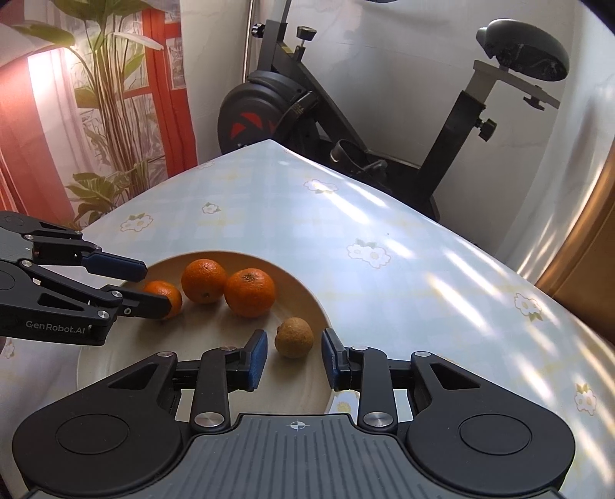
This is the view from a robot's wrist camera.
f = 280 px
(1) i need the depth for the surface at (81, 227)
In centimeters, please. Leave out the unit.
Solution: 57.2
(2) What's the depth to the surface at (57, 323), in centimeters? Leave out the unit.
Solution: 10.1
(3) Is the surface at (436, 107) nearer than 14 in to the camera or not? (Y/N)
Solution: N
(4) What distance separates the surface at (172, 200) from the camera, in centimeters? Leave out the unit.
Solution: 35.9
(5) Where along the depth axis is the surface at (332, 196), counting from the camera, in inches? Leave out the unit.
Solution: 14.6
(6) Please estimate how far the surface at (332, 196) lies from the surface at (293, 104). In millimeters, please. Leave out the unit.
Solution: 528
